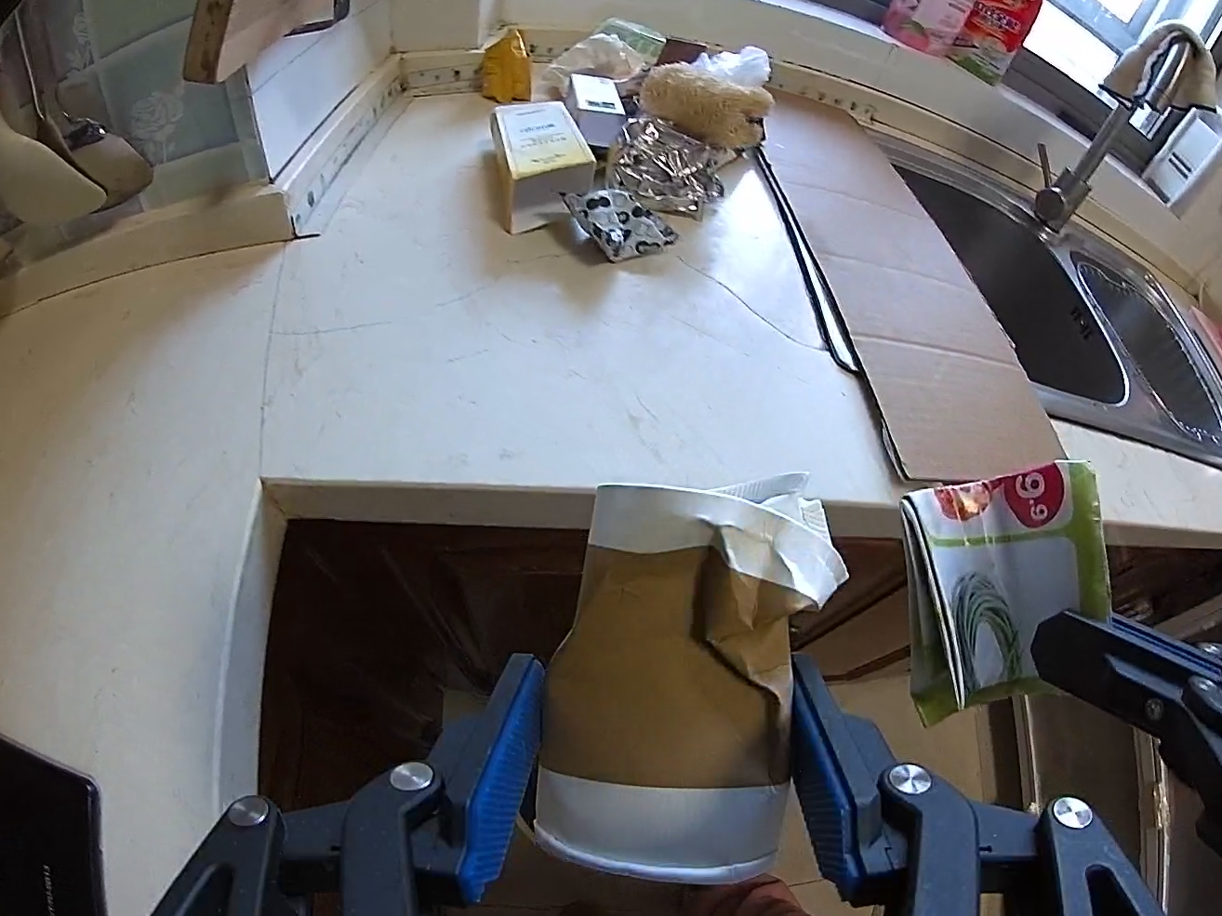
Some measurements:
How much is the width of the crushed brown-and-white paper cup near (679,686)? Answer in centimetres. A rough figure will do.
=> 5 centimetres.
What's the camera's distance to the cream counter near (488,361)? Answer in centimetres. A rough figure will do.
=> 27 centimetres.
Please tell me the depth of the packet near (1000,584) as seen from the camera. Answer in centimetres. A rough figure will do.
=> 13 centimetres.
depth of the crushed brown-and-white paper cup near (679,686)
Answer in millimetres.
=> 105 millimetres.
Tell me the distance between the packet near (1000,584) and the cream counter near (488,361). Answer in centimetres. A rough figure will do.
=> 25 centimetres.
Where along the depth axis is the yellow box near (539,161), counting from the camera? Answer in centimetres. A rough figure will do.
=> 29 centimetres.
